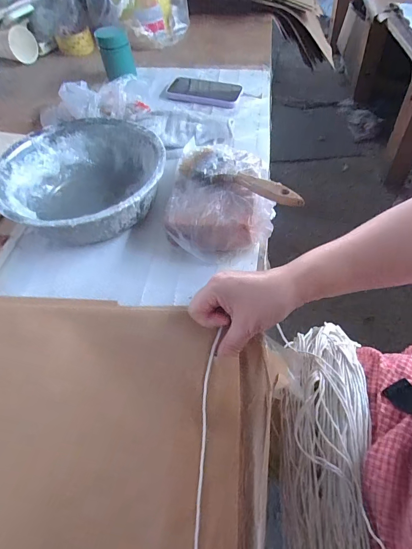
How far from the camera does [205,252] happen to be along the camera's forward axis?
1.411ft

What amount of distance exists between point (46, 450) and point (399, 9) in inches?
66.95

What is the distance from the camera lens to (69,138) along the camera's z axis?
0.518m

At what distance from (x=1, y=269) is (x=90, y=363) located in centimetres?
21.3

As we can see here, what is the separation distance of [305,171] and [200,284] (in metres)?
1.313

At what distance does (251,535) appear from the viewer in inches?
10.89

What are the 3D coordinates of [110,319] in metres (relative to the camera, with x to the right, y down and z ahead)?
(-0.093, 0.044, 0.348)

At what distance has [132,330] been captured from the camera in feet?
1.117

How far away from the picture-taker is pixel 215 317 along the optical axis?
330mm

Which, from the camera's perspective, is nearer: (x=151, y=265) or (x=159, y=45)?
(x=151, y=265)

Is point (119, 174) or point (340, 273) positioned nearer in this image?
point (340, 273)

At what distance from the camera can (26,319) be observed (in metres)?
0.355

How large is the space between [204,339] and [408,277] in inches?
8.57

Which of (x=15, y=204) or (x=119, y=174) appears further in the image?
(x=119, y=174)

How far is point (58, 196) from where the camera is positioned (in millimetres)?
512

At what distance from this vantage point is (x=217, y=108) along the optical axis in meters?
0.645

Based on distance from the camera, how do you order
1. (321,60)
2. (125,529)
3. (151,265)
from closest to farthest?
(125,529) < (151,265) < (321,60)

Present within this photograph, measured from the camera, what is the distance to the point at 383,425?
355 millimetres

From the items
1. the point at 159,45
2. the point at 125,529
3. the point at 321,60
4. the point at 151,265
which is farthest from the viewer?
the point at 321,60

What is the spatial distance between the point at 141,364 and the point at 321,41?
1.197 metres

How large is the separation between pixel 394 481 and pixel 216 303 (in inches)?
9.36

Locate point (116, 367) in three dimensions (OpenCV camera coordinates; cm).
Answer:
(-8.2, 8.7, 33.1)

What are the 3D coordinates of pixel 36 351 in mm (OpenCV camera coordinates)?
(-161, 73, 343)
